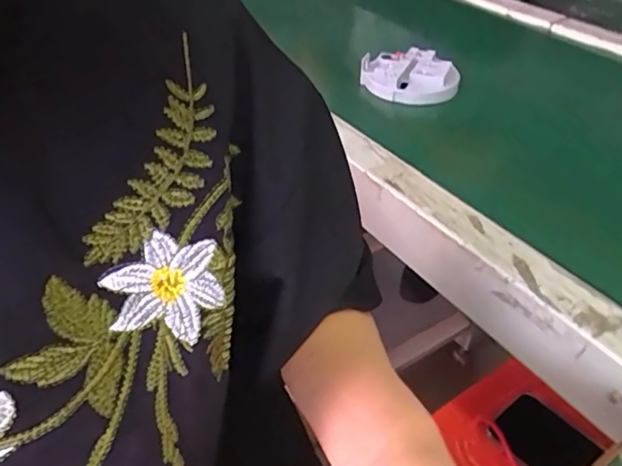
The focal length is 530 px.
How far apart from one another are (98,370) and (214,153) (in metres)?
0.092

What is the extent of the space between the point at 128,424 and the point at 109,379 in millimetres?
21

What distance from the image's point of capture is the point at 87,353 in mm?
194

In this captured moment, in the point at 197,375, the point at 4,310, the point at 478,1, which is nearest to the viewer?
the point at 4,310

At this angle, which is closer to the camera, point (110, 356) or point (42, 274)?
point (42, 274)

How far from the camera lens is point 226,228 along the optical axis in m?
0.214

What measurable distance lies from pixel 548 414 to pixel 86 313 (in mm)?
573

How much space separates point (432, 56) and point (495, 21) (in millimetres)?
424

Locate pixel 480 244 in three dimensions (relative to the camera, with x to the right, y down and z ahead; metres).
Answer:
(0.123, 0.008, 0.387)

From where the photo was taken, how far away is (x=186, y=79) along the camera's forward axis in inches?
8.01

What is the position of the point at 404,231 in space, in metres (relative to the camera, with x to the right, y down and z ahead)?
(0.078, -0.001, 0.443)

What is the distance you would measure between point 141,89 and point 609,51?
2.376 feet

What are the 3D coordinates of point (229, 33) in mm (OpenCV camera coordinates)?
(-33, -81, 217)

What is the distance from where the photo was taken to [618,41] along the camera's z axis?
693mm

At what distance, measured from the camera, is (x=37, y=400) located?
183mm

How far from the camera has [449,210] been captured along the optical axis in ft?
1.377

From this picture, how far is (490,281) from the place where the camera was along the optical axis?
0.378 meters

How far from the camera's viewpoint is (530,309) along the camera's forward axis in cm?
35.6

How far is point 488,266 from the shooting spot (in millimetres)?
375

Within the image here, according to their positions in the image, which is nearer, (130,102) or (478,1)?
(130,102)

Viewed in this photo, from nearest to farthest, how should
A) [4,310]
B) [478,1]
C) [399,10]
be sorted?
[4,310], [478,1], [399,10]

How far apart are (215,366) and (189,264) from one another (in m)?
0.051

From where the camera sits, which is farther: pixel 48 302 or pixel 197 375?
pixel 197 375
